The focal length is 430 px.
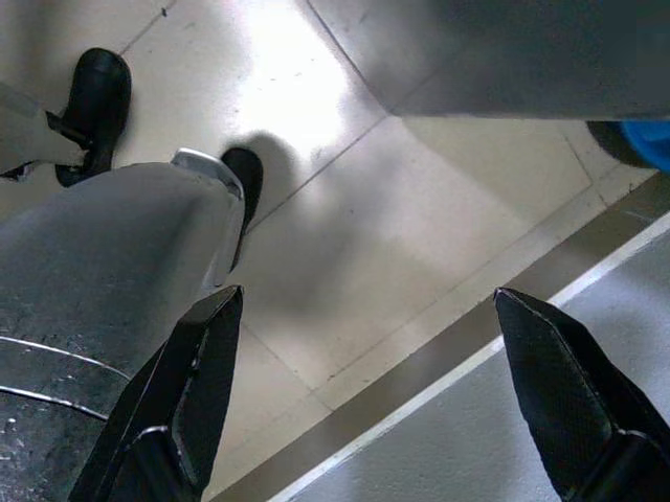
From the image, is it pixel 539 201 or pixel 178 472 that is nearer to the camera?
pixel 178 472

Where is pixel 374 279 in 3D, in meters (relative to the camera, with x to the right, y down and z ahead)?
(0.066, 0.056, 0.703)

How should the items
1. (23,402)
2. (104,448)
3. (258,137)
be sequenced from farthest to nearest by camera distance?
(258,137) → (23,402) → (104,448)

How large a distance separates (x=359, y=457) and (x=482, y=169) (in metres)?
0.495

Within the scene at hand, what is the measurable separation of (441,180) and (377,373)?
352 millimetres

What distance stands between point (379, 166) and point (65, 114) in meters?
0.436

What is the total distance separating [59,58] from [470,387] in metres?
0.737

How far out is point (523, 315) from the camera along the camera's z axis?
0.098 meters

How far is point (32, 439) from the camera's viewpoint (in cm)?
8.9

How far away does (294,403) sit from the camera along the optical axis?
74.3 cm

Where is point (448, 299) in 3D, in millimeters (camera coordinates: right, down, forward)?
(197, 92, 731)

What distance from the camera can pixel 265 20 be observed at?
574 mm

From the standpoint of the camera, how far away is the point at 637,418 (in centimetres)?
6.9

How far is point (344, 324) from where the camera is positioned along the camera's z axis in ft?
2.361

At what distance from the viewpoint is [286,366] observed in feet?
2.383

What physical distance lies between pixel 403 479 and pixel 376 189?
1.398ft

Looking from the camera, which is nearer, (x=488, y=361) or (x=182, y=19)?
(x=182, y=19)

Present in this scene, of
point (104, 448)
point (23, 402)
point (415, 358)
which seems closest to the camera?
point (104, 448)

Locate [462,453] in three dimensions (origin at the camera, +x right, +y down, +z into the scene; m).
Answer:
(0.173, 0.280, 0.570)

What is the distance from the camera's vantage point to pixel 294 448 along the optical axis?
759 mm

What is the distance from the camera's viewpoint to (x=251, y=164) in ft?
2.023

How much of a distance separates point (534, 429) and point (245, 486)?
2.658 feet

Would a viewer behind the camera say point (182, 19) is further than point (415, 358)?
No
